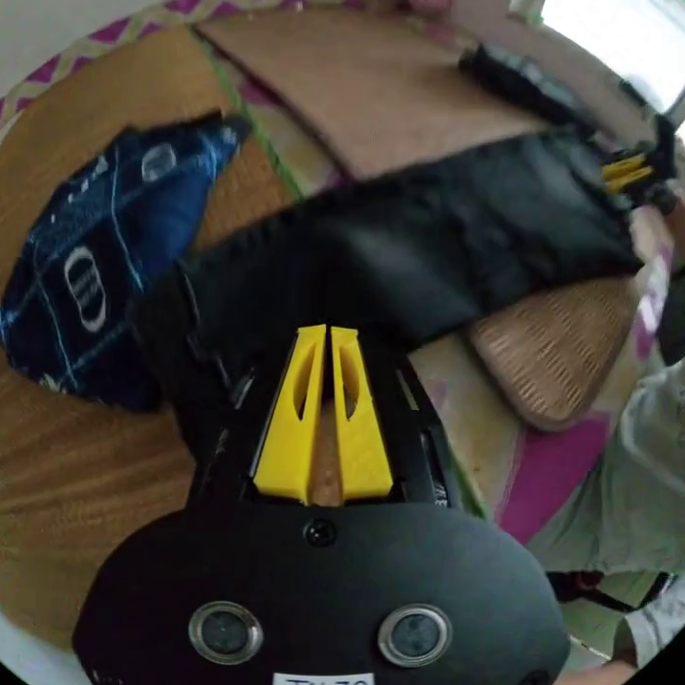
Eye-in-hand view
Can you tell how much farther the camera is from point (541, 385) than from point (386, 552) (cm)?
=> 21.2 centimetres
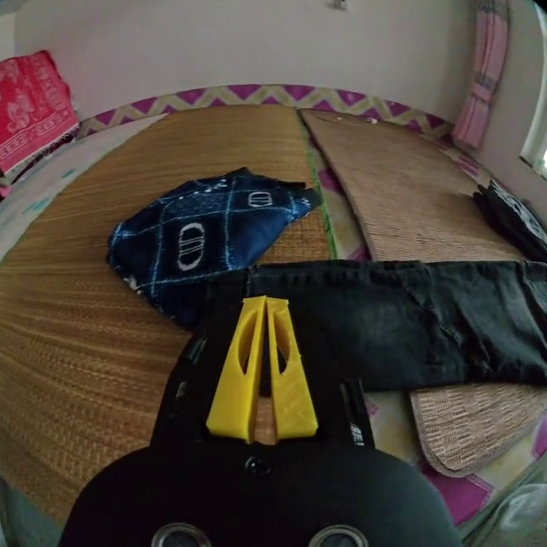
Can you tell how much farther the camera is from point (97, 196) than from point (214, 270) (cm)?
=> 26.0 centimetres
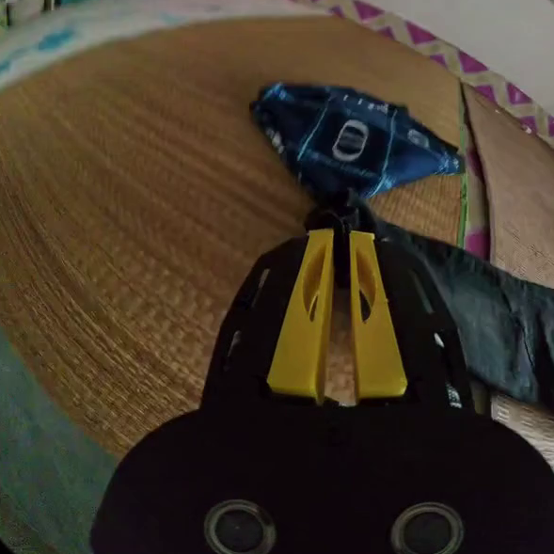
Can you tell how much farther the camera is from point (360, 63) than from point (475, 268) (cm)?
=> 39.2 centimetres
